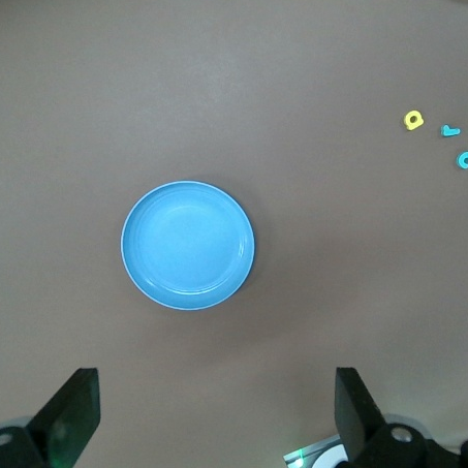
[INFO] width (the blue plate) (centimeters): 19.7
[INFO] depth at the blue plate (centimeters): 61.1
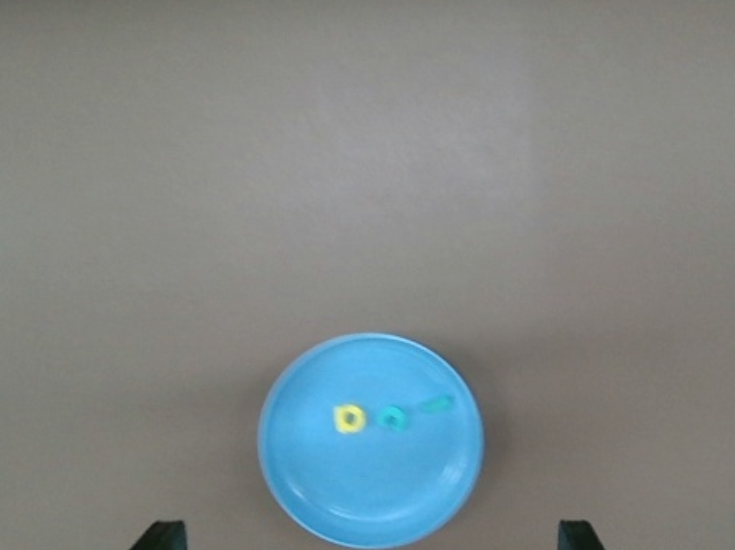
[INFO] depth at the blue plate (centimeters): 57.8
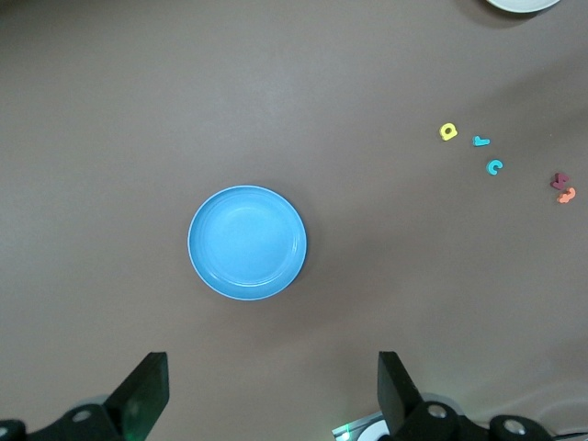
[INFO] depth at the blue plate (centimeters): 61.0
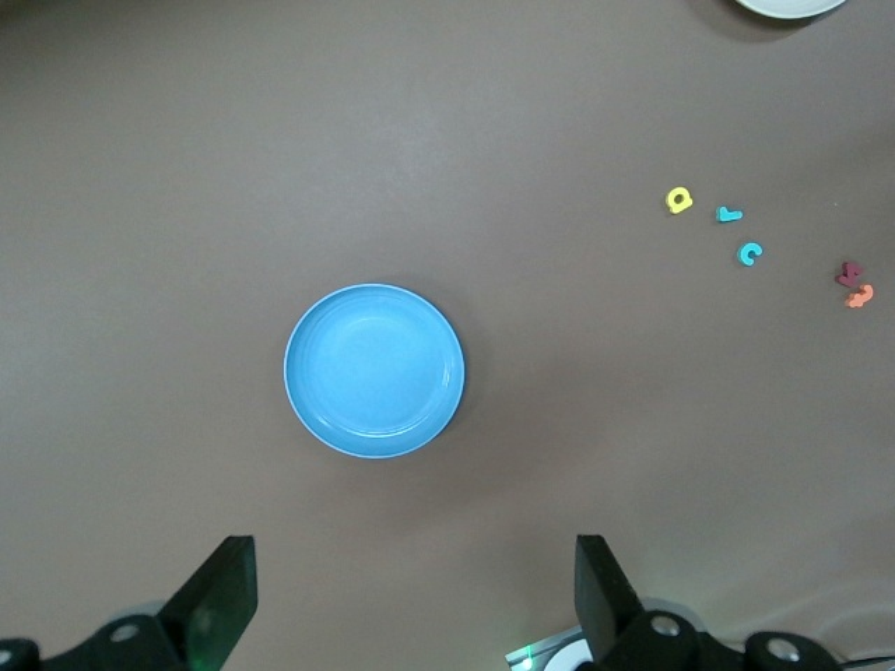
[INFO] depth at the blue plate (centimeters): 61.1
